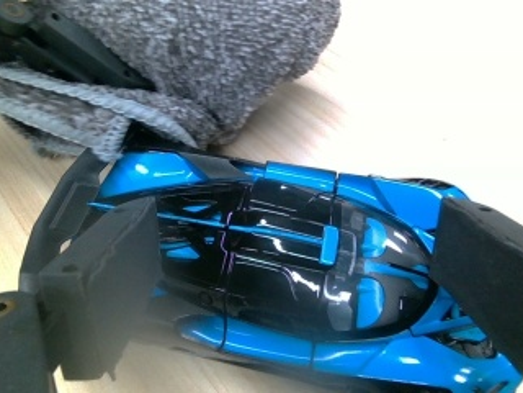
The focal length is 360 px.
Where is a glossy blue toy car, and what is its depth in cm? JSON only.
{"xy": [296, 290], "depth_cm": 9.3}
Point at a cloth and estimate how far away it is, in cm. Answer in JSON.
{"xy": [216, 49], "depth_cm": 11.6}
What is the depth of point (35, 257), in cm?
9.5
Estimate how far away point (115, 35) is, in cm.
11.6
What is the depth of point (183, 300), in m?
0.098
